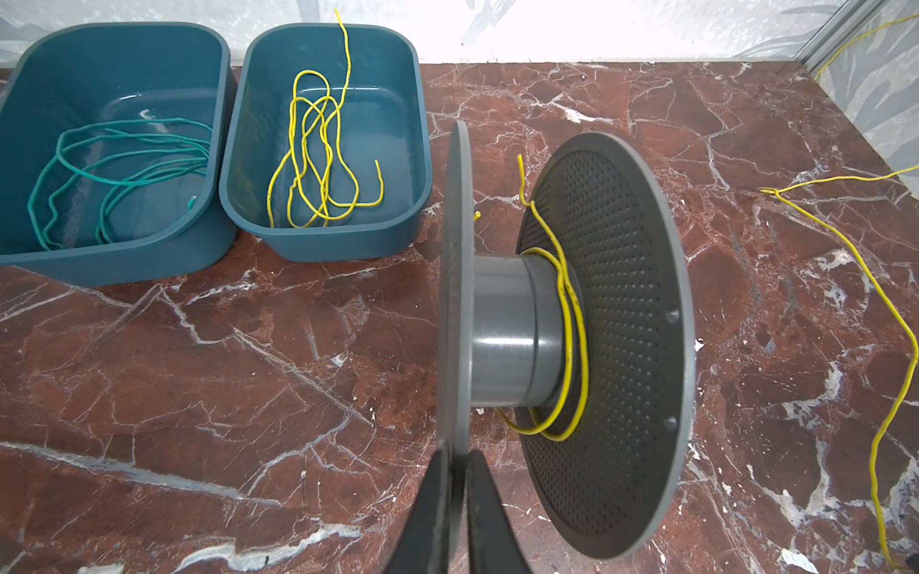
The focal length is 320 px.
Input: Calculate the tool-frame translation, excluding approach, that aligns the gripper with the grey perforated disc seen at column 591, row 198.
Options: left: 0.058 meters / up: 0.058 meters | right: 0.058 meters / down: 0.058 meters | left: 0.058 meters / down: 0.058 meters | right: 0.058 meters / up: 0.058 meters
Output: right: 0.058 meters / up: 0.058 meters
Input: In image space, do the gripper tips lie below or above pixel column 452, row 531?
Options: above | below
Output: above
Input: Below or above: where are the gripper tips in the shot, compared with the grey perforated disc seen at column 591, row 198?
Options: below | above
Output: below
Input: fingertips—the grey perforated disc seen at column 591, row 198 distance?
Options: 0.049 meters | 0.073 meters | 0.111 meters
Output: 0.111 meters
